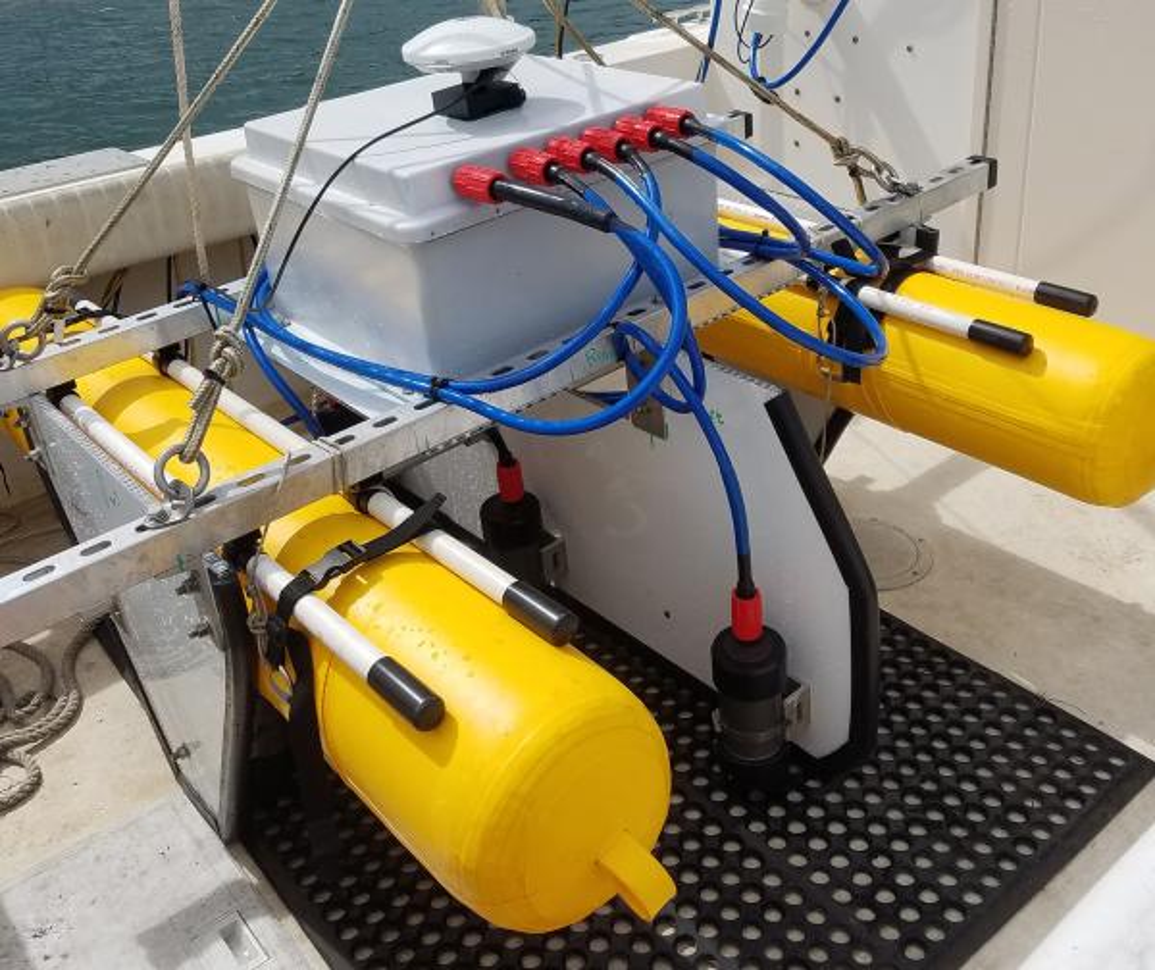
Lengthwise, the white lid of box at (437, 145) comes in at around 0.46 meters.
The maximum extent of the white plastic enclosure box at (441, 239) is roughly 0.43 meters.
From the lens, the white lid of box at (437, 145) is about 1.67 meters away.
